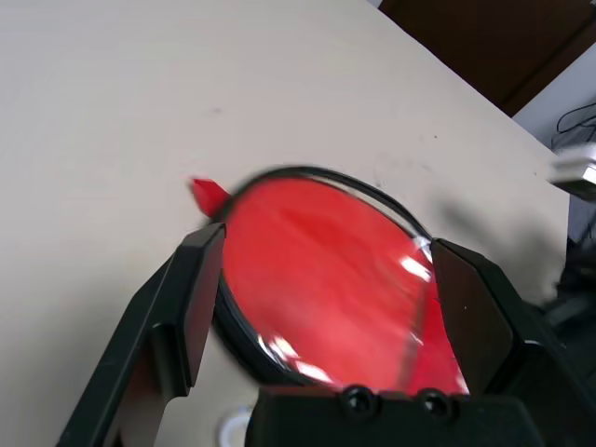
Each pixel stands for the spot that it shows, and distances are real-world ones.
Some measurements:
Pixel (101, 412) to pixel (168, 302), how far? Around 27 millimetres.
Pixel (155, 259) to pixel (580, 421), how far? Around 200 millimetres.
Pixel (541, 345) to pixel (135, 343), how far? Around 83 millimetres.
Which is at less depth: pixel (155, 259) or pixel (541, 345)? That's pixel (541, 345).
how far away is pixel (101, 412) from the camera in this shot Estimated at 59 millimetres.
Can you tell how far pixel (531, 372) is from the camera? Roughly 79 millimetres from the viewpoint.
Say the depth of pixel (168, 302). It's about 82 millimetres away.
How far away from the viewer does pixel (135, 343) sit? 72 millimetres or so.
